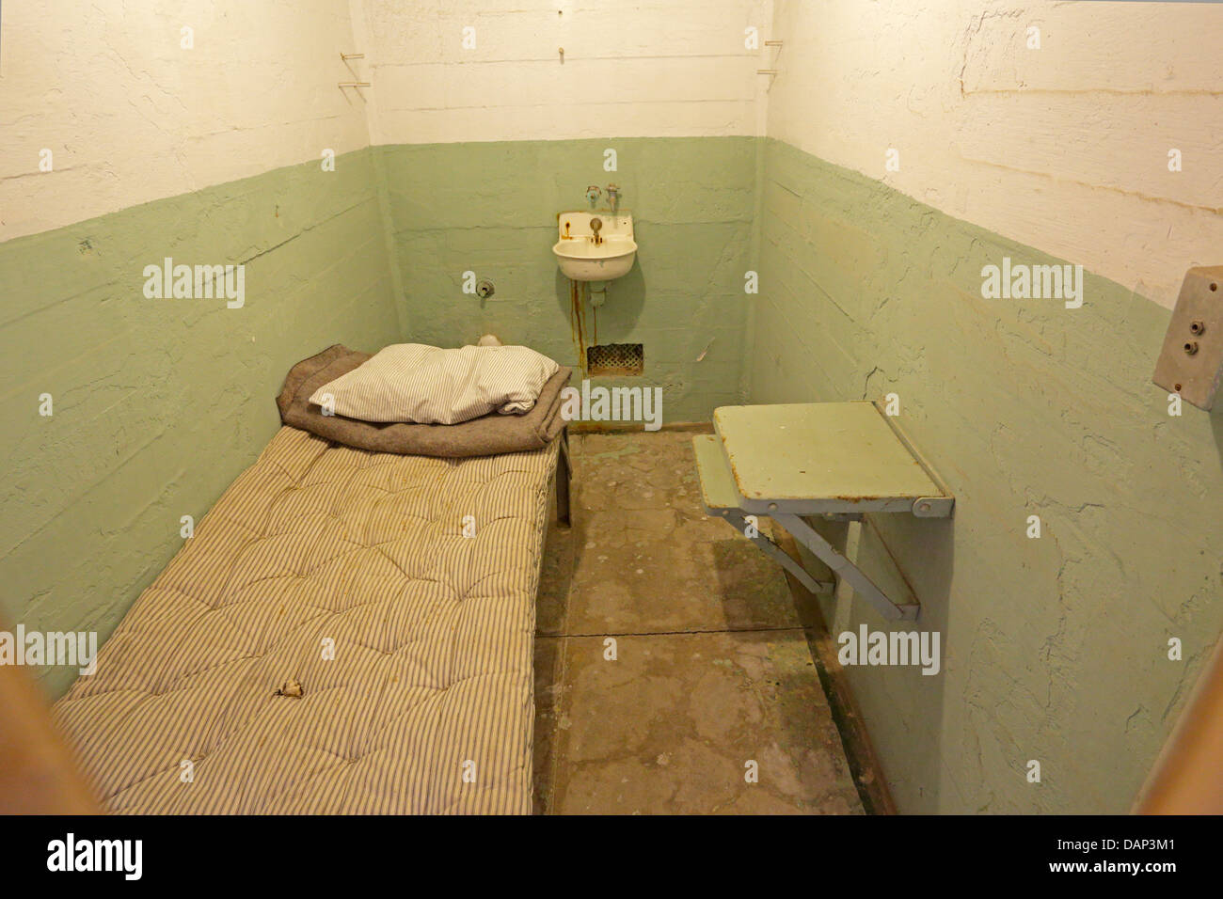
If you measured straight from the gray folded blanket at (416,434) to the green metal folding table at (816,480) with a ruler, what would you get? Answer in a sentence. The segment joining the gray folded blanket at (416,434) and the green metal folding table at (816,480) has a length of 104.9cm.
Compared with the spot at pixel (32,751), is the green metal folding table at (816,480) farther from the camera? yes
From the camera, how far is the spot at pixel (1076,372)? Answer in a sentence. Seen from the camera, the spot at pixel (1076,372) lies at a depth of 108.4cm.
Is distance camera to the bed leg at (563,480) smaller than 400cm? yes
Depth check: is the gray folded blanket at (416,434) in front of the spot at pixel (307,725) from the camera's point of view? no
